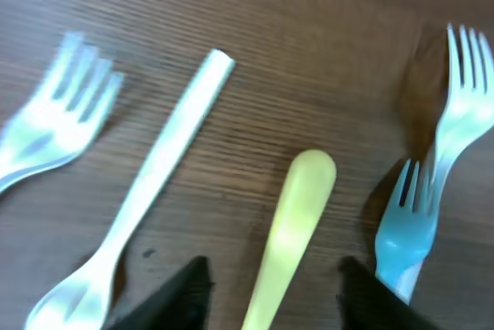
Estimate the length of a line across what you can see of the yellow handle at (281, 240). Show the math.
Actual span ≈ 2.0 cm
Edge pixels: (268, 235), (305, 249)
Span in pixels = √((305 - 268)² + (249 - 235)²) = 40 px
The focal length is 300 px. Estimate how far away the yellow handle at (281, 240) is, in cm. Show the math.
Depth = focal length × actual span / span in pixels = 300 × 2.0 / 40 = 15.0 cm
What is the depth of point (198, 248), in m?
0.140
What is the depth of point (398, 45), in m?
0.140
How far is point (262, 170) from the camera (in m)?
0.139
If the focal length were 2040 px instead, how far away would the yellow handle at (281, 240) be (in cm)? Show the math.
Depth = focal length × actual span / span in pixels = 2040 × 2.0 / 40 = 102.0 cm
